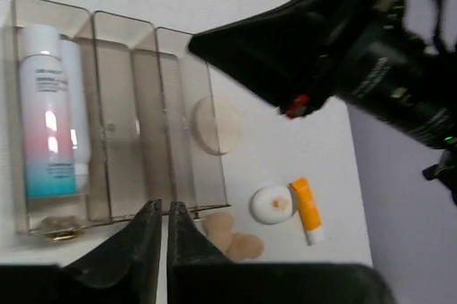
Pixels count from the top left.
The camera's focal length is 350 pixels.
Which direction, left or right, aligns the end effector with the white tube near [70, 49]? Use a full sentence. In the photo, the white tube near [70, 49] is found to the left of the gripper.
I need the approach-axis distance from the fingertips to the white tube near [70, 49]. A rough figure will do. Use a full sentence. Along the gripper's pointing direction, the white tube near [70, 49] lies ahead of the fingertips by 10 in.
